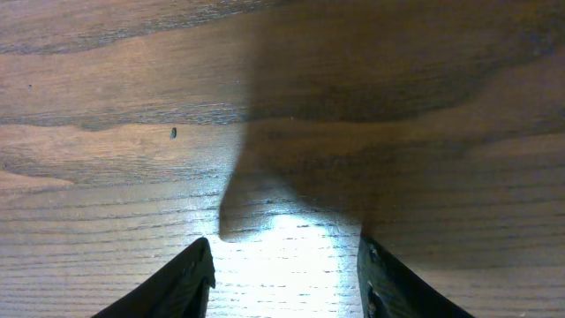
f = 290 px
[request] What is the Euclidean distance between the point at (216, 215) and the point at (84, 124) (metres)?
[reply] Just about 0.057 metres.
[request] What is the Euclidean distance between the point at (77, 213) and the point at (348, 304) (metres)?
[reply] Just about 0.111 metres.
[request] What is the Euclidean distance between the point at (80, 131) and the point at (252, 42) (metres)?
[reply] Just about 0.070 metres.
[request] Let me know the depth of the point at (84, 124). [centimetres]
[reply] Somewhere near 10.0 centimetres.
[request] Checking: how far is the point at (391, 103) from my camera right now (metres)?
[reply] Roughly 0.081 metres from the viewpoint.
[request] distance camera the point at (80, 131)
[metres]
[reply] Approximately 0.102 metres.
